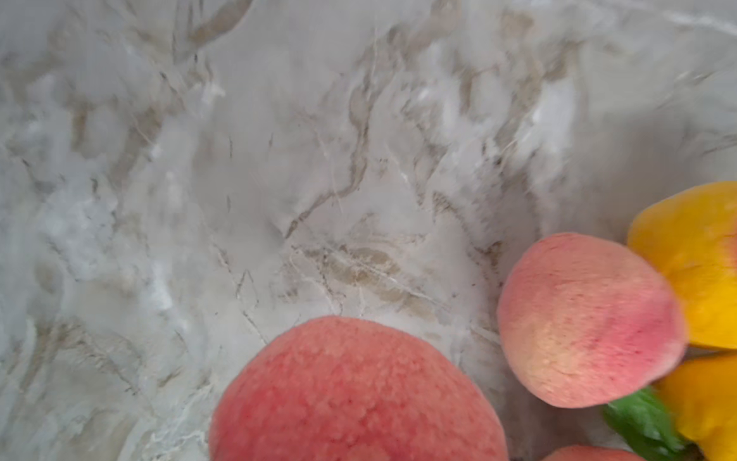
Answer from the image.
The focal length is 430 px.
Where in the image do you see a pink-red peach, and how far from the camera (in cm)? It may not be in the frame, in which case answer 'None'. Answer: [355, 441], 7.7 centimeters
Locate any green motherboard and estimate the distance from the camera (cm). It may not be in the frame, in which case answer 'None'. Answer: None
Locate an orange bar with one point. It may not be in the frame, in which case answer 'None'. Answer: None
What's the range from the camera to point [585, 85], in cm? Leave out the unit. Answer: 23.8
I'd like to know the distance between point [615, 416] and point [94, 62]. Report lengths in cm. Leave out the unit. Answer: 30.0
